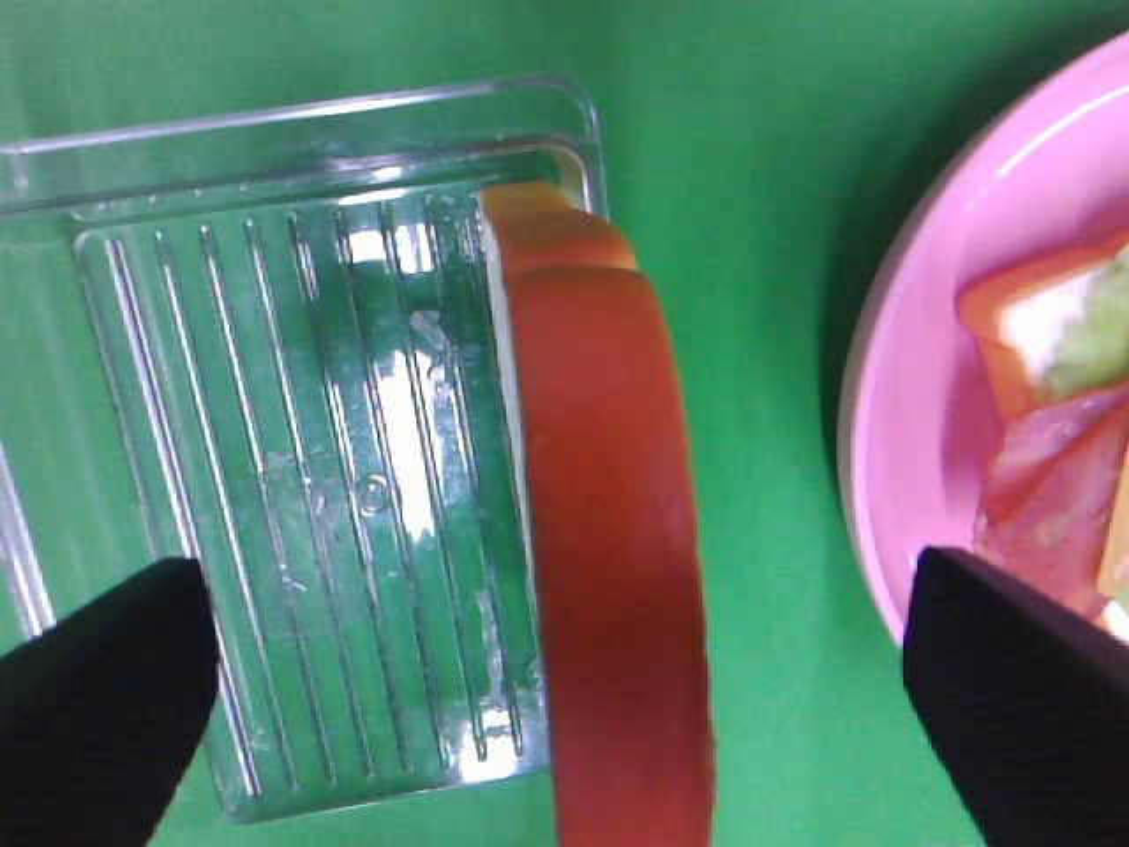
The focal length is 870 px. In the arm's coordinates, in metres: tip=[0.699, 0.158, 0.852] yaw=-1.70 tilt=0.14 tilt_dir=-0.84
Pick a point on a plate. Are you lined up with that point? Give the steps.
Plate: at (1041, 186)
Spot straight below the gripper: (560, 613)
Offset right in the image ~ 0.133 m
Offset up in the image ~ 0.057 m
Image right, in the arm's axes = (cos(yaw), sin(yaw)) = (cos(-1.70), sin(-1.70)) = (-0.129, -0.992)
Image up, in the arm's axes = (-sin(yaw), cos(yaw)) = (0.992, -0.129)
Move = offset right * image right + offset up * image up = 0.133 * (-0.129, -0.992) + 0.057 * (0.992, -0.129) = (0.039, -0.139) m
New position = tip + move = (0.699, 0.158) + (0.039, -0.139) = (0.738, 0.019) m
Distance to move = sqrt(0.039**2 + (-0.139)**2) = 0.144 m
Lined up (within 0.02 m)? 0.144 >= 0.02, so no
